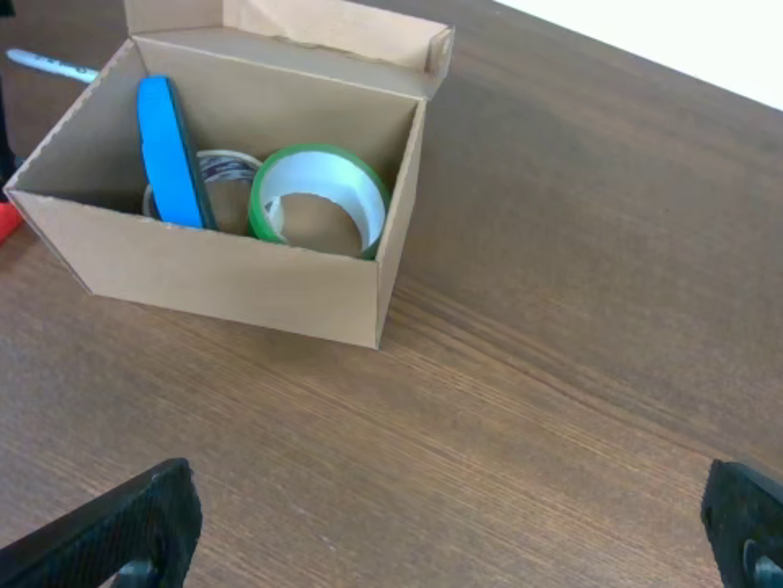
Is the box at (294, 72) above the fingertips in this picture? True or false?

true

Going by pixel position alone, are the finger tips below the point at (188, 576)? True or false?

false

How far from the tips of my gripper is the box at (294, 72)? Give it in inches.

12.5

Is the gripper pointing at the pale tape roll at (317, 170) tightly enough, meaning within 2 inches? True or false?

false

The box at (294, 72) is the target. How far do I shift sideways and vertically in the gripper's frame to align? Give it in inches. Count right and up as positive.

[-4.1, 2.3]

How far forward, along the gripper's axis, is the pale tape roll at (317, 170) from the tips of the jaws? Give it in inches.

11.4

